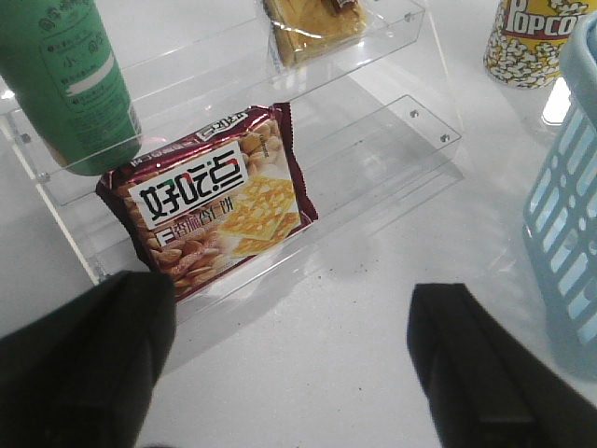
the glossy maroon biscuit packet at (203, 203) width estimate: 0.135 m
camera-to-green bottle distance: 0.260 m
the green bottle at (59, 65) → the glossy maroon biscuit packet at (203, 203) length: 0.122 m
